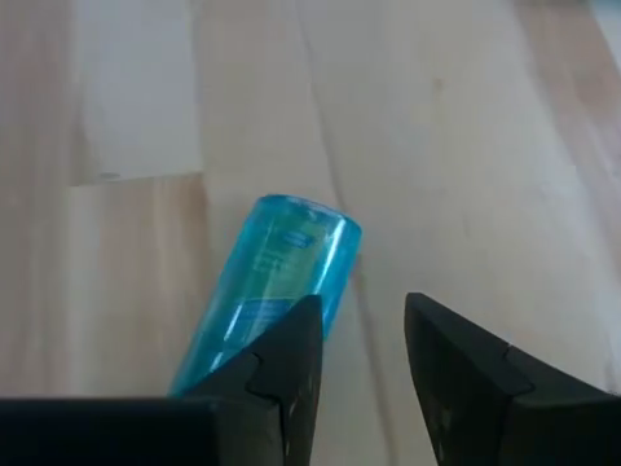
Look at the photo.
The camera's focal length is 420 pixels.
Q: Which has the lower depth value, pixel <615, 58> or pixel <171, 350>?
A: pixel <171, 350>
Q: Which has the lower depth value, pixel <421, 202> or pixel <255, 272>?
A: pixel <255, 272>
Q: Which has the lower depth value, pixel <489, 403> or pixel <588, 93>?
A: pixel <489, 403>
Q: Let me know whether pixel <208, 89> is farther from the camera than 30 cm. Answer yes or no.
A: no
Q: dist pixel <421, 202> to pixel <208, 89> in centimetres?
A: 8.8 cm
